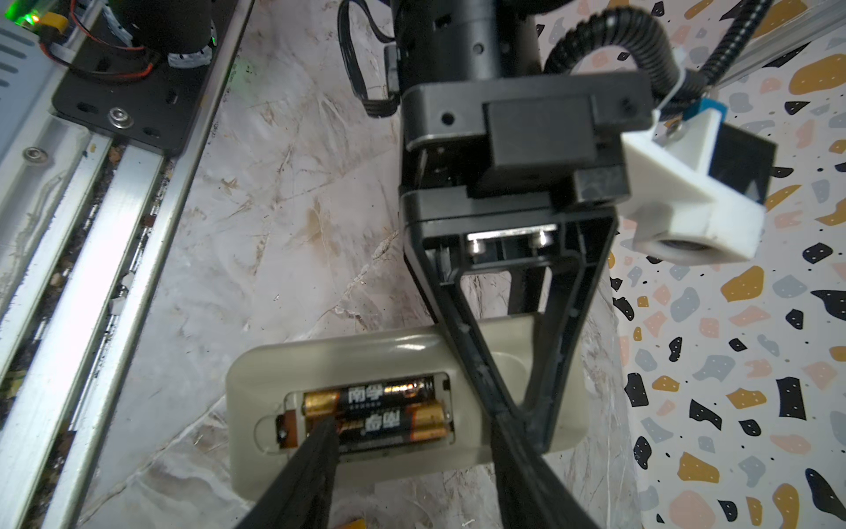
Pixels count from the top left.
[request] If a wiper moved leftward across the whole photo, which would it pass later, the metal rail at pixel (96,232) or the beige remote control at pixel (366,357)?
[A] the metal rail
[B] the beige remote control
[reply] [A]
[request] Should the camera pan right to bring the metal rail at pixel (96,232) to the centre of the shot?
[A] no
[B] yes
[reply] [A]
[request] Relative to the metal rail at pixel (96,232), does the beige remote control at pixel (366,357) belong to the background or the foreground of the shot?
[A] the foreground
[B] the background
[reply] [A]
